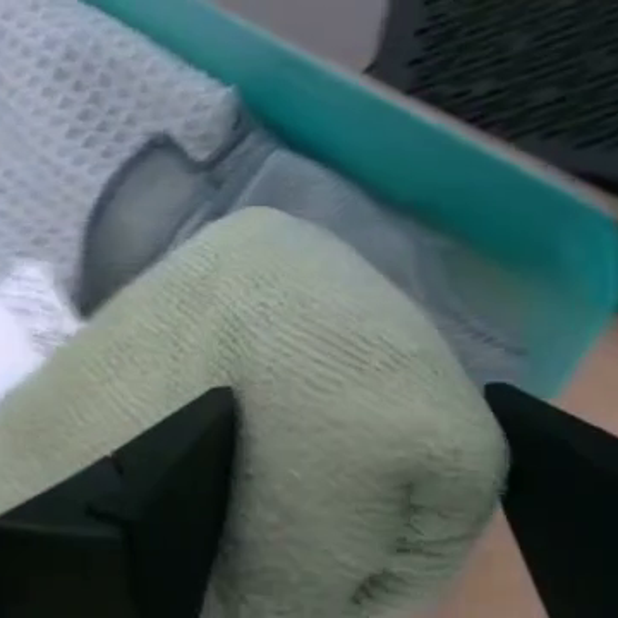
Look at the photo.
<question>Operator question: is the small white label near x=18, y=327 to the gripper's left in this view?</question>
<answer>yes</answer>
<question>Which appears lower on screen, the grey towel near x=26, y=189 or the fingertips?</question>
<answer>the fingertips</answer>
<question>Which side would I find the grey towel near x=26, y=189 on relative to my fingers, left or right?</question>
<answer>left</answer>
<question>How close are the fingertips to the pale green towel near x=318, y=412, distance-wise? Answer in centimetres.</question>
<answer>1.5 centimetres</answer>
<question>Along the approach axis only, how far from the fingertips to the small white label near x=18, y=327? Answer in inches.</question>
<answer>2.9 inches</answer>
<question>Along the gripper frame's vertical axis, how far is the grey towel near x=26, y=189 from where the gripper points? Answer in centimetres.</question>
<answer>up 2.8 centimetres</answer>
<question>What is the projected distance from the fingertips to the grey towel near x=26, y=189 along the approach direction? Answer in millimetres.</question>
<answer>102 millimetres</answer>
